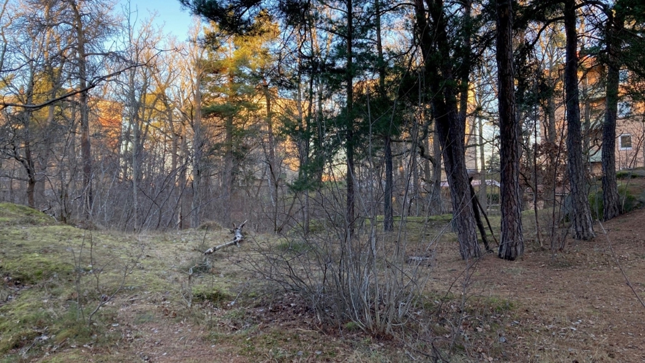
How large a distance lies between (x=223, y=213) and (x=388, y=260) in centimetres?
1386

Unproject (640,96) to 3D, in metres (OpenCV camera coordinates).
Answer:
(5.63, -1.50, 6.52)

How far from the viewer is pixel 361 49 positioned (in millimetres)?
6863

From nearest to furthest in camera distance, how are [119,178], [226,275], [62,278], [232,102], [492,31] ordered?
[62,278], [226,275], [492,31], [119,178], [232,102]

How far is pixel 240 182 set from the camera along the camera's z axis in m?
17.1

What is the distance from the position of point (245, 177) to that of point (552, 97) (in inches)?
481

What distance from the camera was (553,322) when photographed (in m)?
3.58

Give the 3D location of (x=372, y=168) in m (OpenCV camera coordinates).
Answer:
(0.44, -0.12, 3.24)

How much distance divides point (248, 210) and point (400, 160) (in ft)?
25.6

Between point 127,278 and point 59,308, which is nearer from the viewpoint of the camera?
point 59,308

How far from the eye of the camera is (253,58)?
15.2 metres

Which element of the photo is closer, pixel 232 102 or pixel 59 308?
pixel 59 308

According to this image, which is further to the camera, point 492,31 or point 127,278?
point 492,31

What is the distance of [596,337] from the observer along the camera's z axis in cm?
328

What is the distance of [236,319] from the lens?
3.49 meters

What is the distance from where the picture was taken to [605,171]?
324 inches

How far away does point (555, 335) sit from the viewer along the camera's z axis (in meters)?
3.32

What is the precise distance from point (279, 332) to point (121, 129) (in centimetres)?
1353

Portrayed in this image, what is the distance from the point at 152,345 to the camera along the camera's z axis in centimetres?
296

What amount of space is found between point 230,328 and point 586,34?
25.5 feet

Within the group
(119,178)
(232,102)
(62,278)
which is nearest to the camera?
(62,278)

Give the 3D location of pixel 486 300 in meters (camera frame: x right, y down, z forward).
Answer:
(1.76, 1.27, 3.94)

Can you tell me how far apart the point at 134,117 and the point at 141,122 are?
5.11ft
